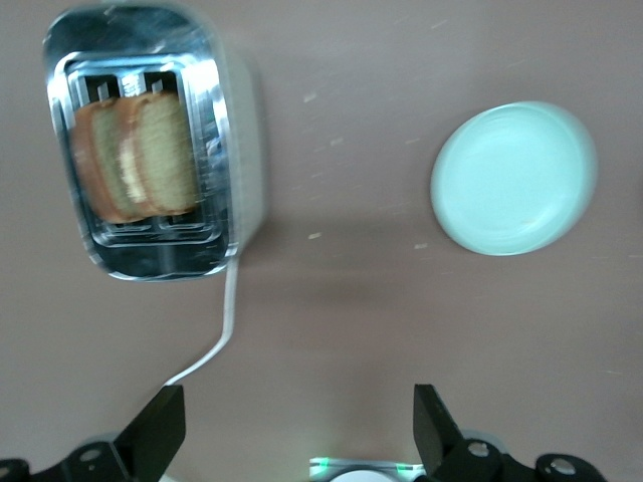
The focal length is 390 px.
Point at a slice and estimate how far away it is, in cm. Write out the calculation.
Pixel: (94, 140)
Edges: (89, 105), (116, 223)
Apparent size = sqrt((116 - 89)^2 + (223 - 105)^2) = 121 px
True size: about 9.8 cm
Distance from the camera = focal length * true size / apparent size = 390 * 9.8 / 121 = 31.6 cm
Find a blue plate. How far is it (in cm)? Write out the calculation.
Pixel: (514, 178)
Edges: (432, 199), (595, 159)
Apparent size = sqrt((595 - 432)^2 + (199 - 159)^2) = 168 px
True size: about 22.7 cm
Distance from the camera = focal length * true size / apparent size = 390 * 22.7 / 168 = 52.7 cm
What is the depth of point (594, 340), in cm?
59.5
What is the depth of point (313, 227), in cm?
55.2
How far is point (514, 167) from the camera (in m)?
0.519
